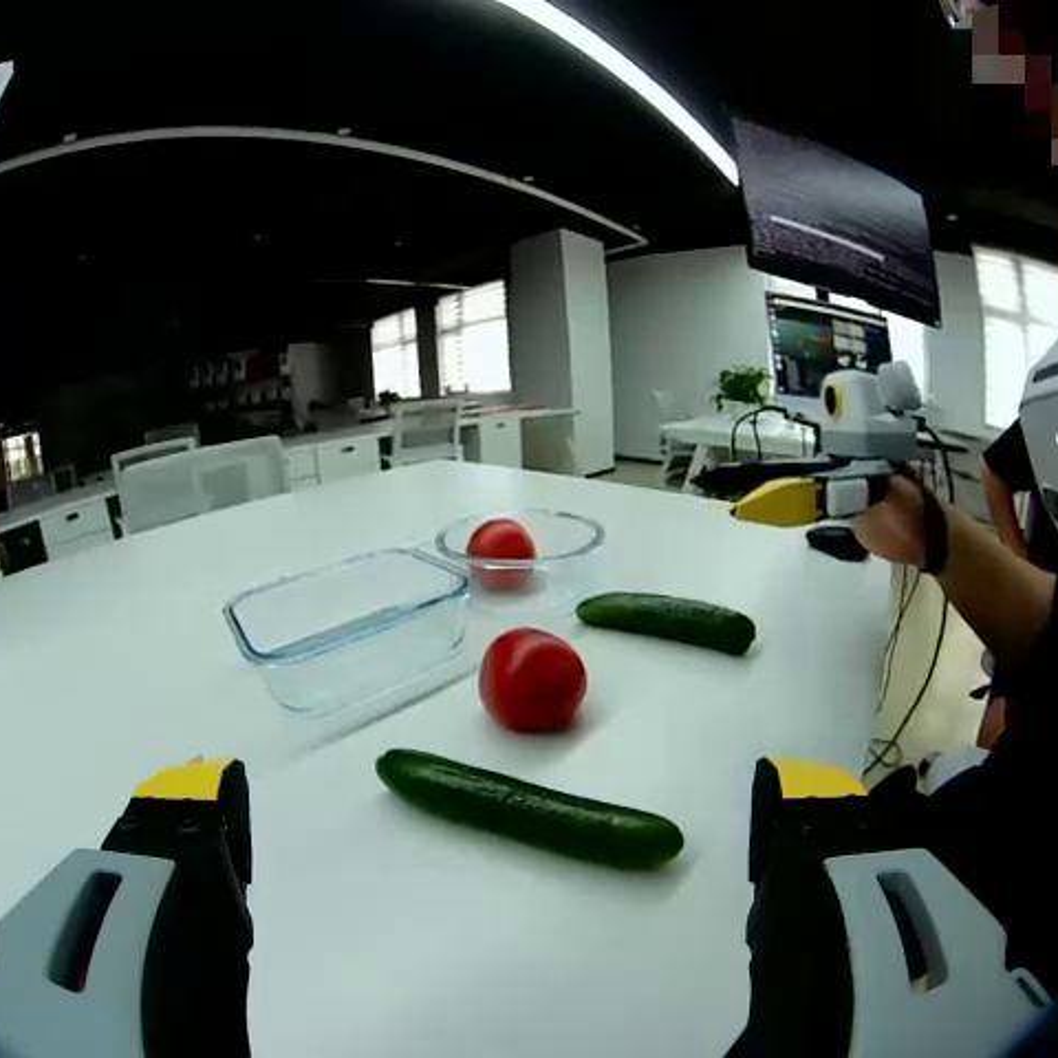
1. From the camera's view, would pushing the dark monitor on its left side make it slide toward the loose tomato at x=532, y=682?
No.
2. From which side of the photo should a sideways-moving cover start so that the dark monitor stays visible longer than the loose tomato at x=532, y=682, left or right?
Left.
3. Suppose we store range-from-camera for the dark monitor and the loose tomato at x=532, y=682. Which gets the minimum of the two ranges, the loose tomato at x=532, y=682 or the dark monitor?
The loose tomato.
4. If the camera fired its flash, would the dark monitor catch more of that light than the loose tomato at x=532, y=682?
No.
